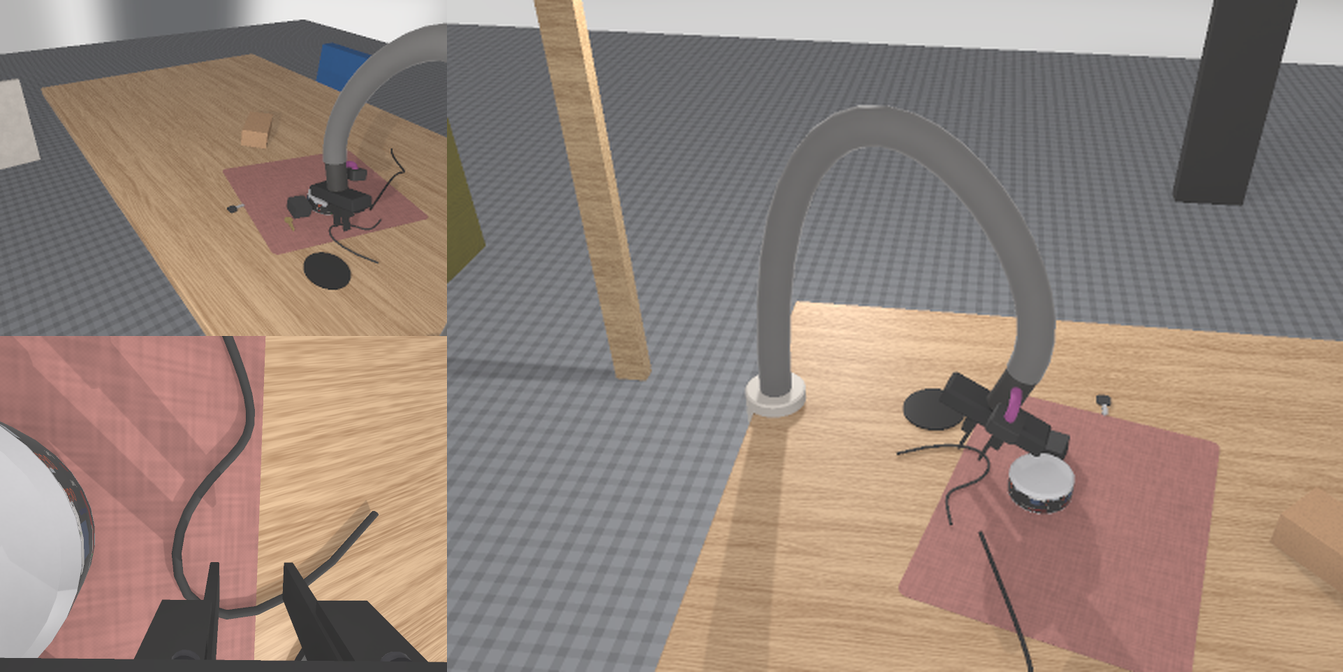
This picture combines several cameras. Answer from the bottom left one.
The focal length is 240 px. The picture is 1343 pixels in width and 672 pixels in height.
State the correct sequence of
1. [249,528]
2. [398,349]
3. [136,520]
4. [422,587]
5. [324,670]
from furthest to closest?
[422,587], [398,349], [249,528], [136,520], [324,670]

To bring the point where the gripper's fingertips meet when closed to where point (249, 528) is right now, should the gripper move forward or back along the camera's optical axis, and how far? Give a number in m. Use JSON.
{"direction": "forward", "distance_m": 0.019}

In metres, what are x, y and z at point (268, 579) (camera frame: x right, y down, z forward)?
(0.024, 0.042, 0.130)

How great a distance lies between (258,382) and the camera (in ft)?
0.384

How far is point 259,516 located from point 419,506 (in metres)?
0.133

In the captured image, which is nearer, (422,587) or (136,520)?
(136,520)

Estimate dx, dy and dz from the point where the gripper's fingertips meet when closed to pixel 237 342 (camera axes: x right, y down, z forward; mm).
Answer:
(-5, -109, 8)

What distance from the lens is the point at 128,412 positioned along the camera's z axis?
0.319ft

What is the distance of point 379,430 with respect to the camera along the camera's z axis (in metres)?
0.151

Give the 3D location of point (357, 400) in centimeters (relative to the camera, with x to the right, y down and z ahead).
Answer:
(8.0, -6.2, 14.2)

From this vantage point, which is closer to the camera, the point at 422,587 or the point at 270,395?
the point at 270,395

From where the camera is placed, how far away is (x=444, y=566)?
19.0 cm

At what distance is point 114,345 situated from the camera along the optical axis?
9.3 cm

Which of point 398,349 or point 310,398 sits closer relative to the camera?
point 310,398

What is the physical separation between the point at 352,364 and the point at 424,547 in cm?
14.3

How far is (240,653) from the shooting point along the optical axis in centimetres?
12.7

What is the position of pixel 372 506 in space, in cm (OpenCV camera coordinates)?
(9.8, 0.2, 15.5)

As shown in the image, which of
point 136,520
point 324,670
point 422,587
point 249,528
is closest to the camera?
point 324,670

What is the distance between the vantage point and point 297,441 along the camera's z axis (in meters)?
0.129

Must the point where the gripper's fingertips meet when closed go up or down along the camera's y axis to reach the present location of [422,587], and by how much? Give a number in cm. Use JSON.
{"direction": "down", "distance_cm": 3.1}

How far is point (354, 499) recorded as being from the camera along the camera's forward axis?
14.8 cm

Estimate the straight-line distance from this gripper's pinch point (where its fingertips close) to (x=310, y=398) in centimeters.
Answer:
10.1

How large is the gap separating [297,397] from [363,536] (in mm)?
97

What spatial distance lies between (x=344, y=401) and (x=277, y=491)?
6.8 cm

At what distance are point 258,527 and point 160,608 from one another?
0.072m

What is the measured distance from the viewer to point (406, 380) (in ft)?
0.512
